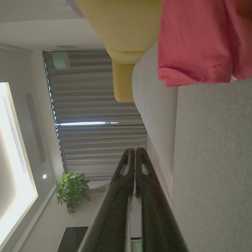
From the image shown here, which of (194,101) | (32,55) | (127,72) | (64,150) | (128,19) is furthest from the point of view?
(64,150)

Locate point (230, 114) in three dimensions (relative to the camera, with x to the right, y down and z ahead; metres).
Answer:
(0.110, -0.012, 0.178)

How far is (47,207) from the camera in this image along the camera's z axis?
3401 millimetres

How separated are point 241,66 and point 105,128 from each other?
3805mm

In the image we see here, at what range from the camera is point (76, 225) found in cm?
291.3

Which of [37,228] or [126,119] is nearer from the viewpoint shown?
[37,228]

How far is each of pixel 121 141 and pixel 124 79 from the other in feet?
5.45

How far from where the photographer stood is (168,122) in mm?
600

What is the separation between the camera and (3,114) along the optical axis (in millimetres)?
2730

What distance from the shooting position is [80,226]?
2.91m

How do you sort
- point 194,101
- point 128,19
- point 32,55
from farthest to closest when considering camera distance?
point 32,55 → point 128,19 → point 194,101

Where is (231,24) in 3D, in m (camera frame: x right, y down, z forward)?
(0.081, -0.078, 0.133)

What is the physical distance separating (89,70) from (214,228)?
367.3 cm

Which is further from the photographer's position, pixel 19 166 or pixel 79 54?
pixel 79 54

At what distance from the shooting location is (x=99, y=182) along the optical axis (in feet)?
13.60

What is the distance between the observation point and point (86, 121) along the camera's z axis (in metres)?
3.85

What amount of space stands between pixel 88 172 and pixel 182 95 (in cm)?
415.6

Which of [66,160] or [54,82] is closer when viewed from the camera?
[54,82]

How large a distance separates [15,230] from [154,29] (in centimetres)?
342.6

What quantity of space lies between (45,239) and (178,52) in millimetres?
3426

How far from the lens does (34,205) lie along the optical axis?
328.5cm

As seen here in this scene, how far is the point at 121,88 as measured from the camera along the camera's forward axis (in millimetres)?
2816

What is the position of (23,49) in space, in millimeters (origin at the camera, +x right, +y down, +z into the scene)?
(-1795, -1342, 3159)
